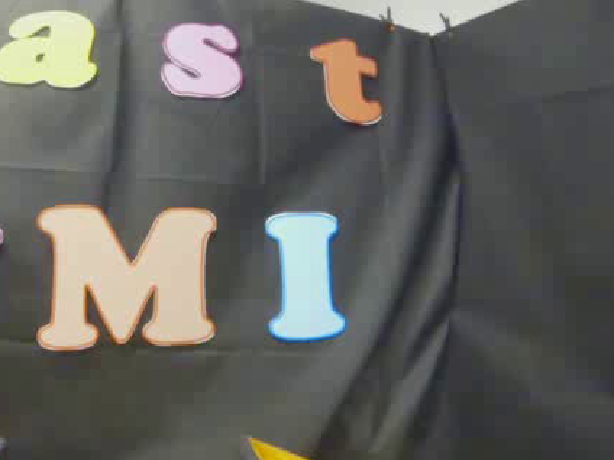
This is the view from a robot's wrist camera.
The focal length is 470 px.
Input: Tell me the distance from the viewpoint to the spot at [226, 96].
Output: 99.9 cm
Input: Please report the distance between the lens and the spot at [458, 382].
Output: 105.1 cm
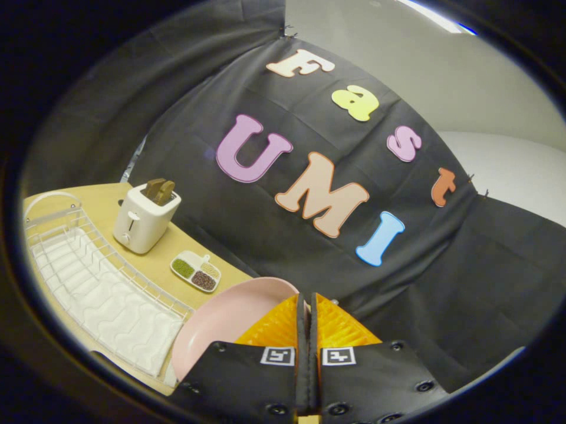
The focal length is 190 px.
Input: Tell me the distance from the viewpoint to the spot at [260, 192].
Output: 81.3 cm
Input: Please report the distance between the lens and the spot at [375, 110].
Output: 77.5 cm
